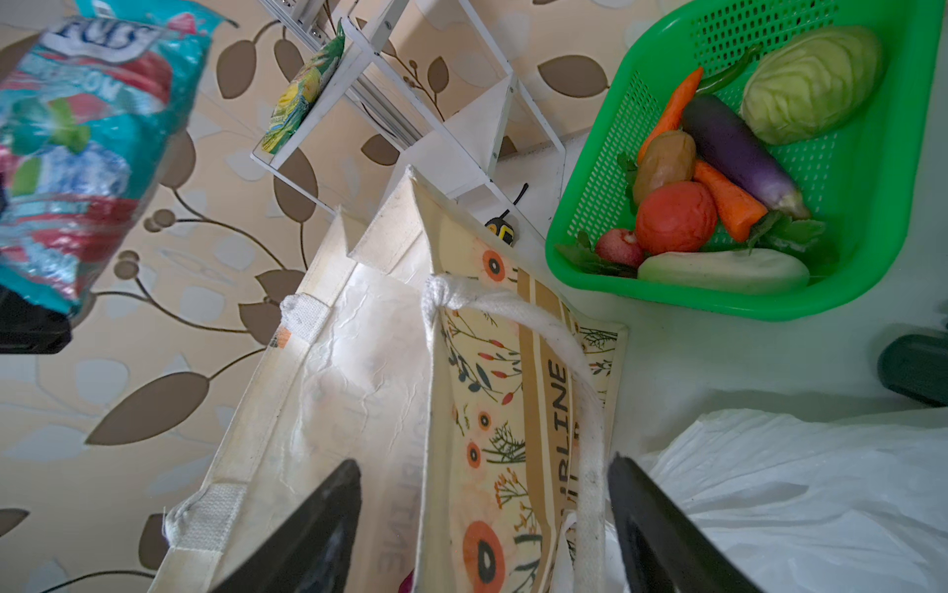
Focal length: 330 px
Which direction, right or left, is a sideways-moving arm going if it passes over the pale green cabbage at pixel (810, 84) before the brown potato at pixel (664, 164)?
Left

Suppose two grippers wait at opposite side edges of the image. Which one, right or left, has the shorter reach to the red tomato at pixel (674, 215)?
Right

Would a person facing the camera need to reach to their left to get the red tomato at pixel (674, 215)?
Yes

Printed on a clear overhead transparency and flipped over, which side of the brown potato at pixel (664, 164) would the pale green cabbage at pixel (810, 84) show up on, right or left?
Left

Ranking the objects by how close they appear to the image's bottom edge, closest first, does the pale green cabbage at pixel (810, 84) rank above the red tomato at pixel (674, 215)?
No

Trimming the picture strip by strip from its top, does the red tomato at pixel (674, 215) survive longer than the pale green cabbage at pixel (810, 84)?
Yes

